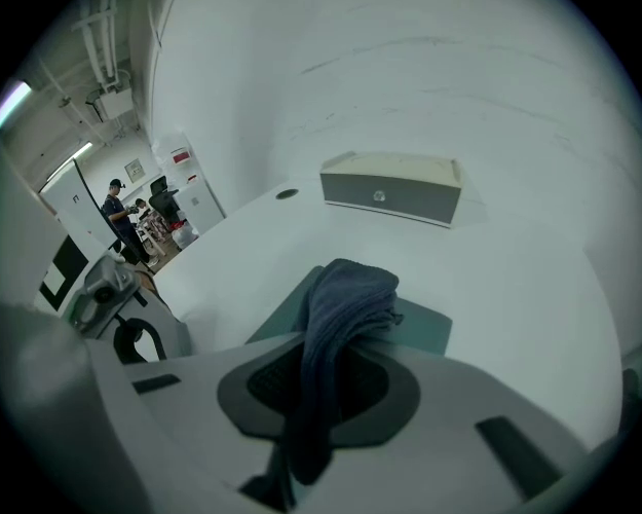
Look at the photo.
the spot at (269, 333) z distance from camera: 0.13 meters
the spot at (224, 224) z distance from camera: 0.36 meters
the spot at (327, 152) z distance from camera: 0.36 meters
